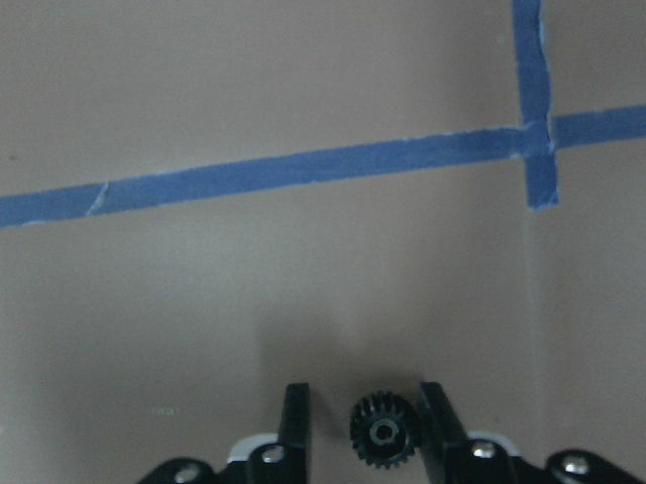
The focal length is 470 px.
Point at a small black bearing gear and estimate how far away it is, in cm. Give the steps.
Position in the image: (385, 422)
Edges: (350, 430), (419, 430)
Size in pixels = 419 - 350 = 69 px
Real size ≈ 2.2 cm
Depth = focal length * real size / size in pixels = 470 * 2.2 / 69 = 15.0 cm
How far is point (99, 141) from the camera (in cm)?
14.7
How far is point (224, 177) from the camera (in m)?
0.147
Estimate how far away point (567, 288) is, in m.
0.149
